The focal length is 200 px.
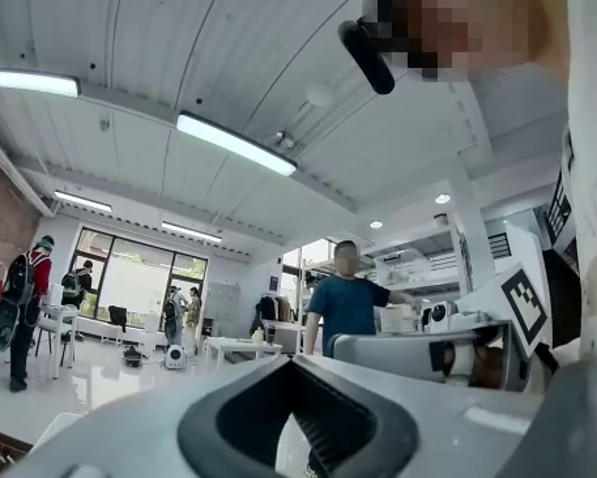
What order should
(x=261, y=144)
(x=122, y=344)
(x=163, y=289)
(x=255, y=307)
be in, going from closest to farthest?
(x=261, y=144), (x=122, y=344), (x=163, y=289), (x=255, y=307)

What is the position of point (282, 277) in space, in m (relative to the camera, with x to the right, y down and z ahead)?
(-0.520, 1.289, 6.486)

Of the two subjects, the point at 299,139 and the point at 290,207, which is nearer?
the point at 299,139

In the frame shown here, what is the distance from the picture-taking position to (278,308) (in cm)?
578.8

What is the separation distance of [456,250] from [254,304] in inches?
210.44

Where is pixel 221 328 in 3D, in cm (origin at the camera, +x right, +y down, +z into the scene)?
(-199.7, 231.3, 458.5)

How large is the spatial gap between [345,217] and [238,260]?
3.562 metres

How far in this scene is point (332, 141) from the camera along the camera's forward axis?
2.040m

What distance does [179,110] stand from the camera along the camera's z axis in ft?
5.369

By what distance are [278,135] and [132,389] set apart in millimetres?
3169

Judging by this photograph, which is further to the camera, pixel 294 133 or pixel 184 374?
pixel 184 374

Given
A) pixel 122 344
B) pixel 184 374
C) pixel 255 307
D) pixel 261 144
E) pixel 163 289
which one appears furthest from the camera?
pixel 255 307

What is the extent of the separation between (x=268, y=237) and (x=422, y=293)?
3.219 m

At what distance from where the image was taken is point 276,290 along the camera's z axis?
6200 millimetres

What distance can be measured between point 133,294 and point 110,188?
2770 mm

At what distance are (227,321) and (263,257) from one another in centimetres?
201.9

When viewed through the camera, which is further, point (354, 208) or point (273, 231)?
point (273, 231)

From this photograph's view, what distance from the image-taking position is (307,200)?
10.171 feet

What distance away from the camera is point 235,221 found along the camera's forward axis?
386.9cm

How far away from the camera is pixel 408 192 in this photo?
7.753ft

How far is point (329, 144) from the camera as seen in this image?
207.3cm

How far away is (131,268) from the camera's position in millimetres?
3978

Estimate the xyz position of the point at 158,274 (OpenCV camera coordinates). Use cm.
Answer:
(-361.6, 87.7, 437.5)
